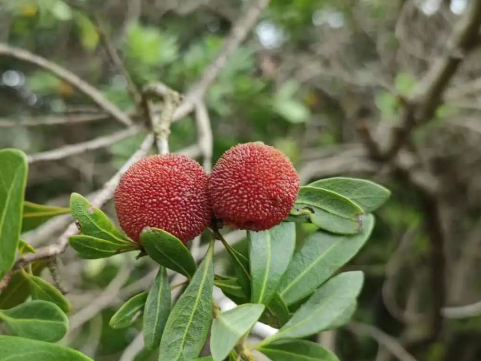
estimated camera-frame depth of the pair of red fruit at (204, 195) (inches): 7
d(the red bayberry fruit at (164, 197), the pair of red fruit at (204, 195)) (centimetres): 1
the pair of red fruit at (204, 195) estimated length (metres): 0.04
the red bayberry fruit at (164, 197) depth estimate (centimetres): 17
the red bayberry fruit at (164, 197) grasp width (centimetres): 2
